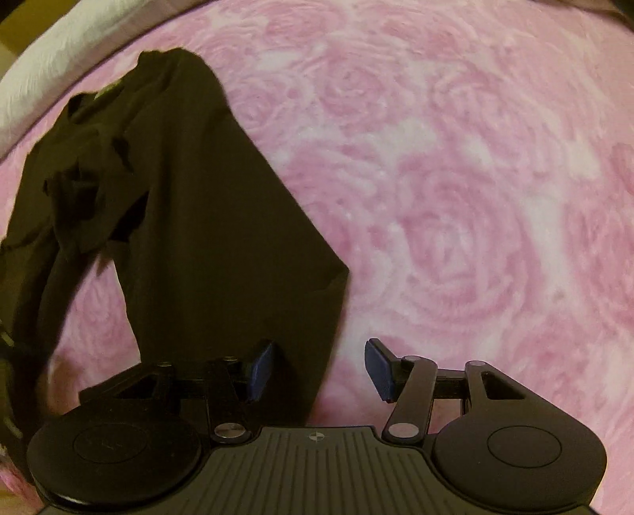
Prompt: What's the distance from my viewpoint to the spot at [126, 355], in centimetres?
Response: Around 19.9 centimetres.

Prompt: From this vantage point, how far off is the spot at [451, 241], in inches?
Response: 6.6 inches from the camera.

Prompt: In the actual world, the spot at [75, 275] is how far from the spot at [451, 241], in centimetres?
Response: Estimated: 33.2 centimetres.

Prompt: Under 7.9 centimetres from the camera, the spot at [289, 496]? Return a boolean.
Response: True

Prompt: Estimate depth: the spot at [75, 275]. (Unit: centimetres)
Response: The camera is 22.7 centimetres from the spot at [75, 275].

